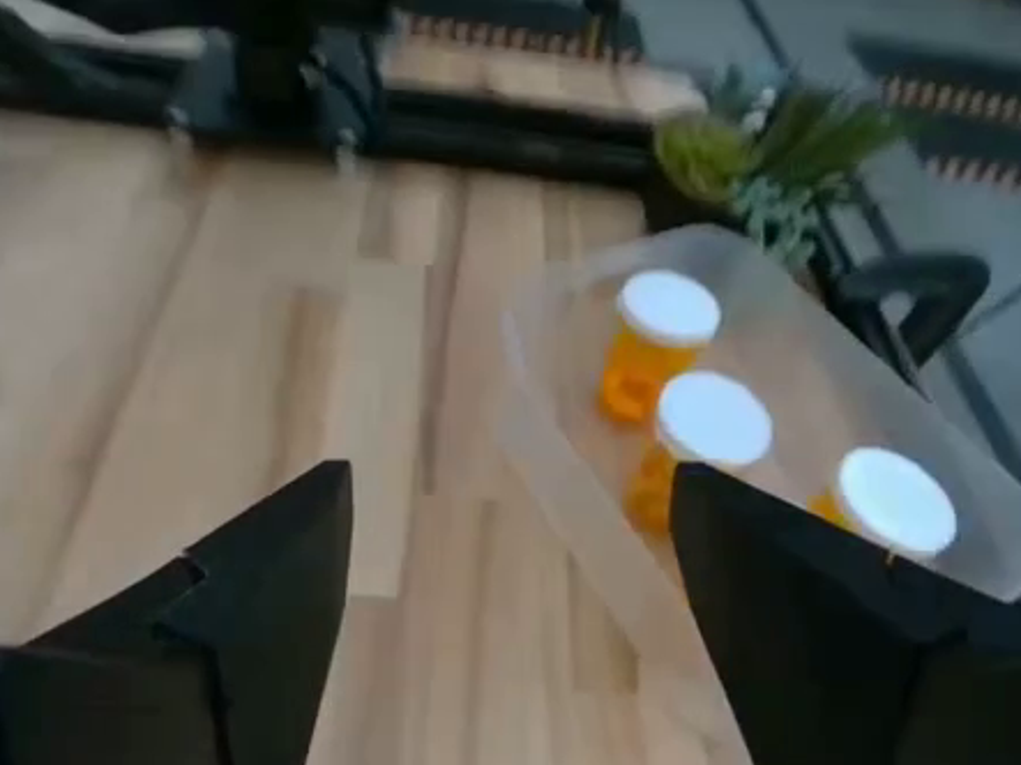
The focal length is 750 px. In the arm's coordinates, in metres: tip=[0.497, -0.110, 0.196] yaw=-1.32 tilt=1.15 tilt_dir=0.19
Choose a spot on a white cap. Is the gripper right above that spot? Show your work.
White cap: pixel (888, 494)
Spot straight below the gripper: below the picture
Offset right in the picture ≈ 0.172 m
Offset up in the picture ≈ 0.099 m
Picture right, in the arm's axes = (cos(yaw), sin(yaw)) = (cos(-1.32), sin(-1.32)) = (0.248, -0.969)
Picture up, in the arm's axes = (-sin(yaw), cos(yaw)) = (0.969, 0.248)
Move = offset right × picture right + offset up × picture up = 0.172 × (0.248, -0.969) + 0.099 × (0.969, 0.248) = (0.139, -0.142) m
Goal = tip + move = (0.497, -0.110) + (0.139, -0.142) = (0.636, -0.252) m
Length of the move = √(0.139² + (-0.142)²) = 0.199 m
Lined up (within 0.02 m)? 0.199 ≥ 0.02, so no
